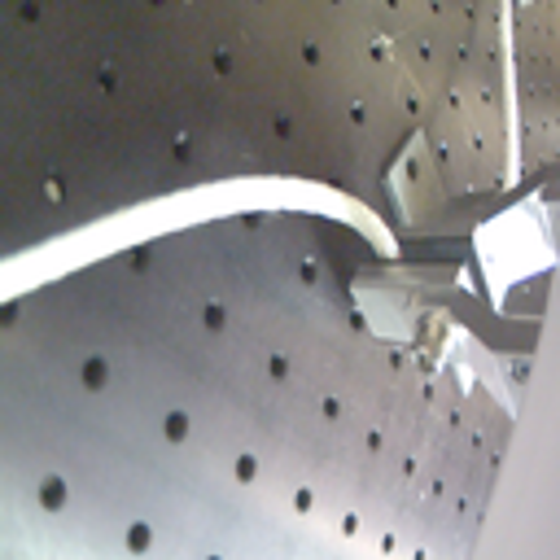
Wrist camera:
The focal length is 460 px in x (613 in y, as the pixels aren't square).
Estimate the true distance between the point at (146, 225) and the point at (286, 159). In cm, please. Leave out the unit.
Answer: 5.1
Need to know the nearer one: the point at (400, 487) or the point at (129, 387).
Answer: point at (129, 387)
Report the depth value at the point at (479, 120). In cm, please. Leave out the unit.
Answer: 21.3
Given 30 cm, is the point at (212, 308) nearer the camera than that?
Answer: Yes
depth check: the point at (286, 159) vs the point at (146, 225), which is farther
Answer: point at (286, 159)
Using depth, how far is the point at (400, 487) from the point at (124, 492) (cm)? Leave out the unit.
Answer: 10.8
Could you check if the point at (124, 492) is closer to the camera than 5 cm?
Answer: No
